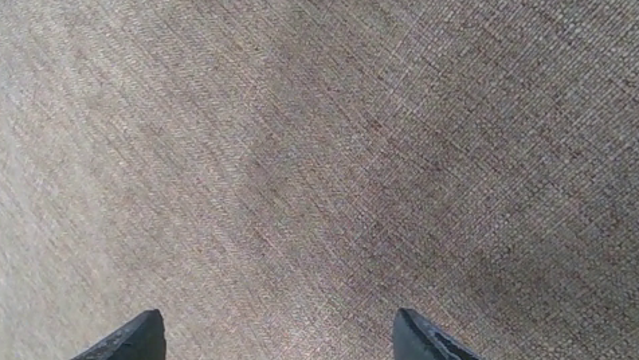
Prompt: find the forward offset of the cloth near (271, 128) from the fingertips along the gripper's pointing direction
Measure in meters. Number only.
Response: 0.059

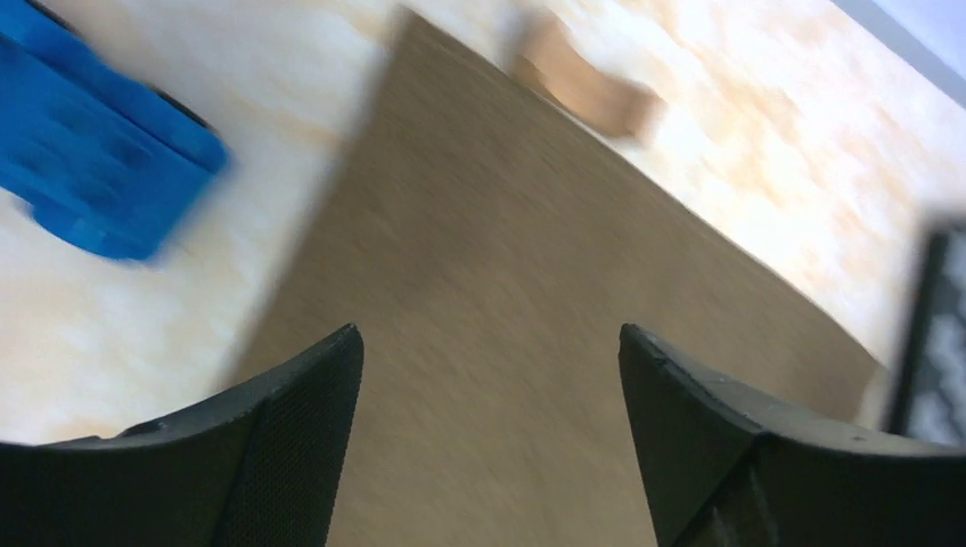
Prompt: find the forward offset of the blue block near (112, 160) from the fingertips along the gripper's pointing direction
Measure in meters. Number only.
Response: 0.052

